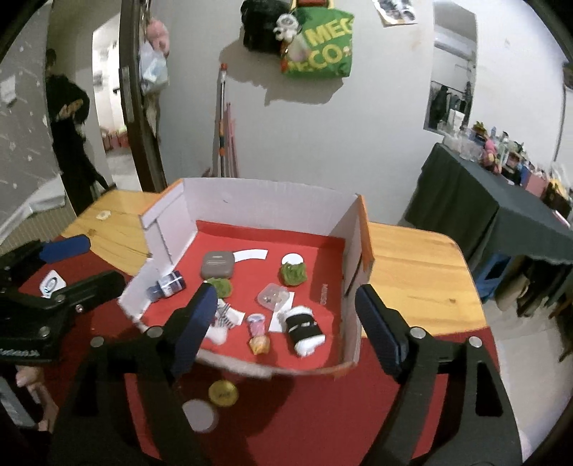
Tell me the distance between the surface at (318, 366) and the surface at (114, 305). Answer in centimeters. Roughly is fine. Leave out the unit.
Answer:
30
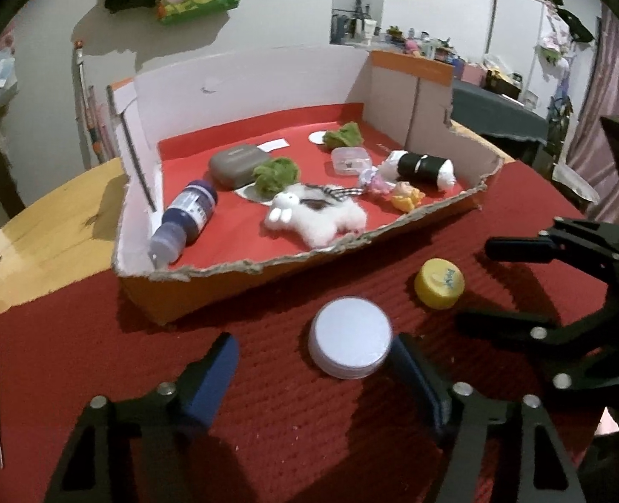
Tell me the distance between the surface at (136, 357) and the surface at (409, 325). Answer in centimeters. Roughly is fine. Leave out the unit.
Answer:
15
